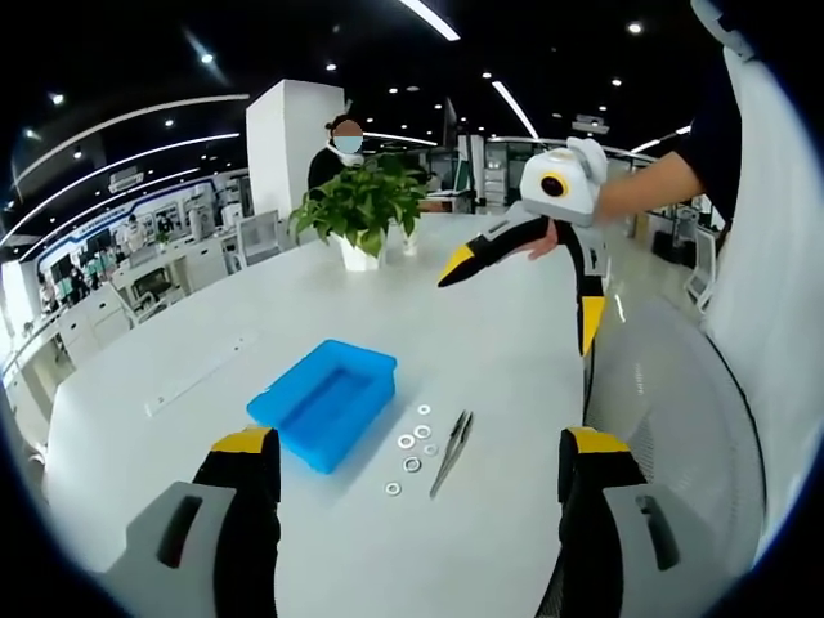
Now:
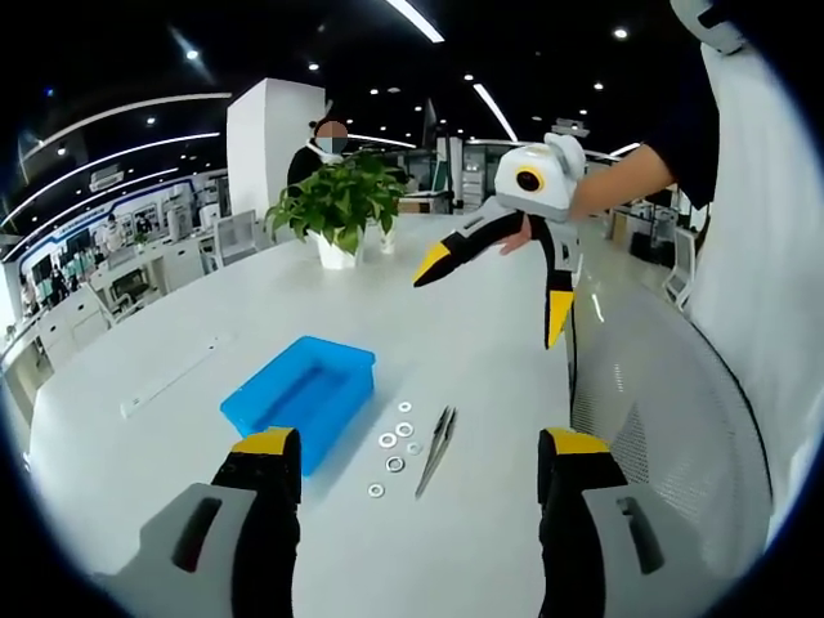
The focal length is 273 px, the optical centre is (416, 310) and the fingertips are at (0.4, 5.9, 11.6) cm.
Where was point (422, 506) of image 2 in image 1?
[438, 505]
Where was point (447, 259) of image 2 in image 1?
[471, 261]
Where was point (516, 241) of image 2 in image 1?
[544, 246]
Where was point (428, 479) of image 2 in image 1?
[443, 480]
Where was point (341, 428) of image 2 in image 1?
[362, 429]
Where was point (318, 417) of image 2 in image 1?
[341, 419]
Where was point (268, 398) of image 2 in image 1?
[293, 399]
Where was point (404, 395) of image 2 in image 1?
[424, 399]
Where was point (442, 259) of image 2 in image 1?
[466, 261]
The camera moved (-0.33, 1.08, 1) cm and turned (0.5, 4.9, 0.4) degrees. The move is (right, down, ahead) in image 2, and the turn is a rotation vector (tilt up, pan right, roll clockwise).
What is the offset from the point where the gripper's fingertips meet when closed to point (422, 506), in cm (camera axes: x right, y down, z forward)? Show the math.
Match in image 1: (438, 505)
Lens distortion: too large to triangulate
Depth ≈ 19.7 cm
Right of the camera ≈ 0.5 cm
Down from the camera ≈ 17.5 cm
Offset = (right, down, depth) - fingertips = (0.5, 17.5, 19.7) - (0.4, 5.9, 11.6) = (0.1, 11.6, 8.1) cm
Between the fingers? no
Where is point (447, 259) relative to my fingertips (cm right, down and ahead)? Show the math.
Match in image 1: (471, 261)
Lens distortion: small
With the camera's turn undone = (471, 261) rotated by (-0.5, -4.9, -0.4) degrees = (447, 264)
Shift in y = 264 - 259 = 5 px, too small to triangulate
Depth ≈ 26.3 cm
Right of the camera = (x - centre x) × depth / focal length = (447 - 416) × 26.3 / 273 = 3.0 cm
Down from the camera = (y - centre y) × depth / focal length = (259 - 310) × 26.3 / 273 = -4.9 cm
Offset = (right, down, depth) - fingertips = (3.0, -4.9, 26.3) - (0.4, 5.9, 11.6) = (2.6, -10.8, 14.7) cm
Between the fingers? no
